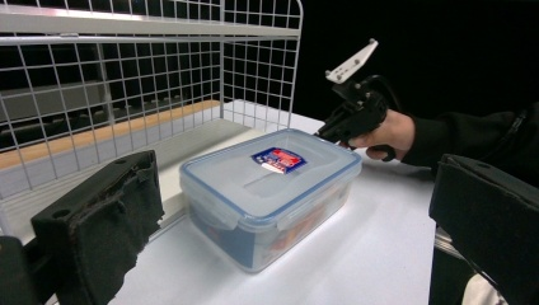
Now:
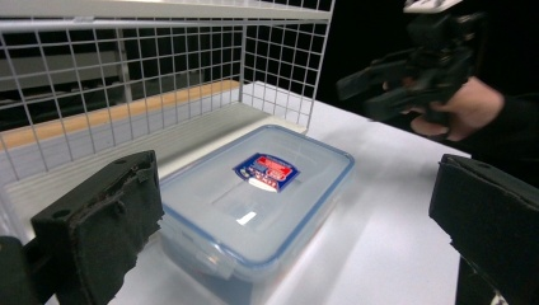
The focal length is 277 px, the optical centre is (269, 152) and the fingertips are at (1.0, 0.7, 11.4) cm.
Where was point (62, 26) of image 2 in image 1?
[45, 40]
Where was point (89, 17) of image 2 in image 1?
[71, 33]
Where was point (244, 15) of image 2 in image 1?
[221, 32]
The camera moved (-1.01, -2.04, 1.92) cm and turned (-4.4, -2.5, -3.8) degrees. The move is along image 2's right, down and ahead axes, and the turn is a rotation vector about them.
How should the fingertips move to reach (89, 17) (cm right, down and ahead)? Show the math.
Match in image 1: (71, 33)
Lens distortion: small
Corrected for the turn = (71, 33) rotated by (4.4, 2.5, 3.8) degrees = (91, -2)
Parallax in y = -2 − 17 = -19 px
Pixels from centre = -2 − 152 = -154 px
Depth = (focal length × move down − pixels from centre × move ahead) / parallax = (277 × (-2.04) − (-154) × 1.92) / (-19) = (-565.08 − (-295.68)) / (-19) = -269.4 / (-19) = 14.2 cm
Right of the camera = (x − centre x) × depth / focal length = (89 − 269) × 14.2 / 277 = -9.2 cm
Down from the camera = (y − centre y) × depth / focal length = (17 − 152) × 14.2 / 277 = -6.9 cm
From the fingertips = (right, down, depth) − fingertips = (-9.2, -6.9, 14.2) − (1.0, 0.7, 11.4) = (-10.2, -7.6, 2.8) cm
Between the fingers? no
